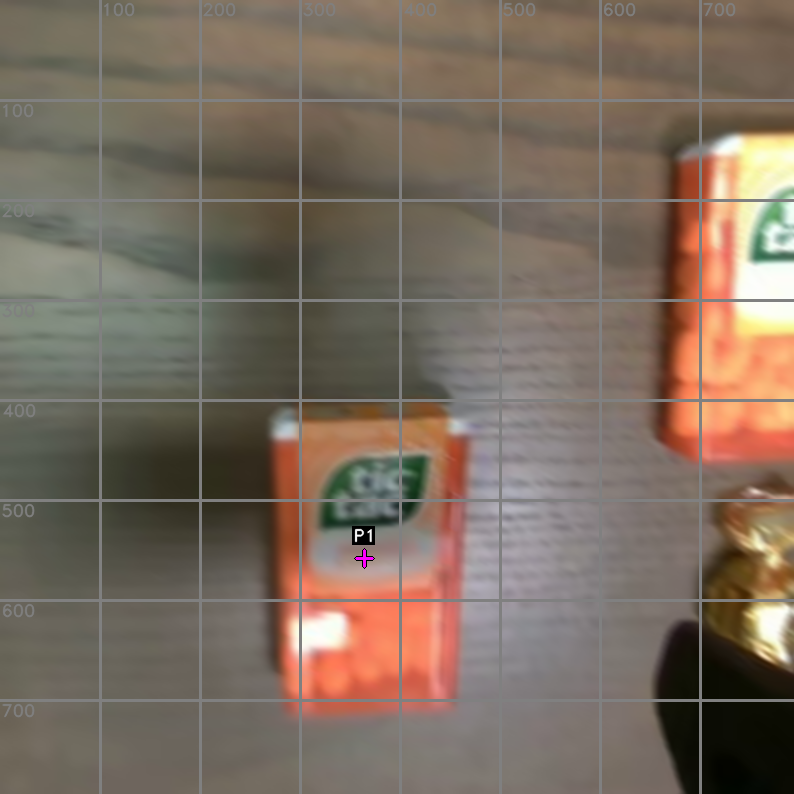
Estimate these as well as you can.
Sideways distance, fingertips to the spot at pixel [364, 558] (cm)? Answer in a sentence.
The side offset from the fingertips to the spot at pixel [364, 558] works out to 1.0 centimetres to the right.

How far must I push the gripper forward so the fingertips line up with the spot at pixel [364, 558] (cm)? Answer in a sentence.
The fingertips would come level with the spot at pixel [364, 558] after a forward move of 4.2 centimetres.

